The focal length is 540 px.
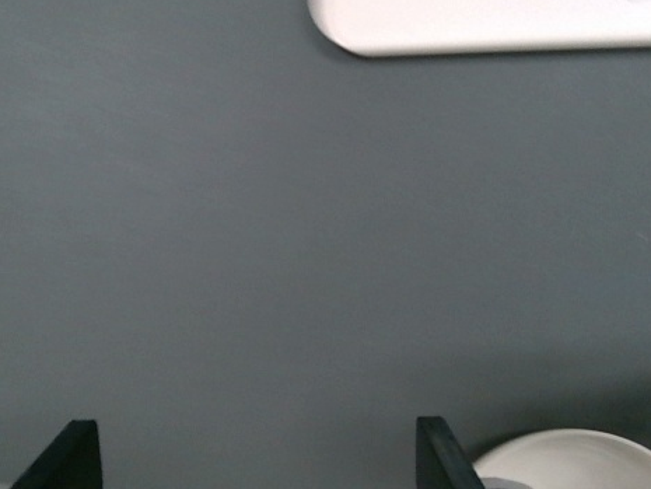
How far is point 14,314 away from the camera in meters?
0.397

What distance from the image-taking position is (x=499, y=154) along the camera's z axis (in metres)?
0.401

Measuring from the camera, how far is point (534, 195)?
1.320 feet

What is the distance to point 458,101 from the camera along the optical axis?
398mm

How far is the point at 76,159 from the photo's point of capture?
0.393 metres

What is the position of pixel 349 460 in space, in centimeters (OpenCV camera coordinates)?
(1.8, 16.2, 40.8)

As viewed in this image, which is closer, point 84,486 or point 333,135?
point 84,486

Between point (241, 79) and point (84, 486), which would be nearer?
point (84, 486)

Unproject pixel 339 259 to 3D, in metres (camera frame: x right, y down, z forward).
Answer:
(0.010, 0.011, 0.401)

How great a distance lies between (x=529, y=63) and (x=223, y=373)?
1.044 ft

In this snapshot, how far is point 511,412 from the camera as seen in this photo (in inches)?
16.09

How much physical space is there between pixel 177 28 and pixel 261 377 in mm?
265

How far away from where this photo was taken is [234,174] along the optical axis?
1.301ft

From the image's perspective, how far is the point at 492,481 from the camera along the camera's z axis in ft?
1.324

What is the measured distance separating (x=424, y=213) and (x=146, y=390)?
24.7cm

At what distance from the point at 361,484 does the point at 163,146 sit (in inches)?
11.53

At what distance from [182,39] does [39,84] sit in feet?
0.367

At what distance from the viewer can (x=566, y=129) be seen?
15.77 inches

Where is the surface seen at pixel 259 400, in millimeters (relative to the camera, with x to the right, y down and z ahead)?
(-50, 117, 404)

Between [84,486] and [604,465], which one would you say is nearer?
[84,486]

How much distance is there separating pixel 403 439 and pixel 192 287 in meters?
0.194
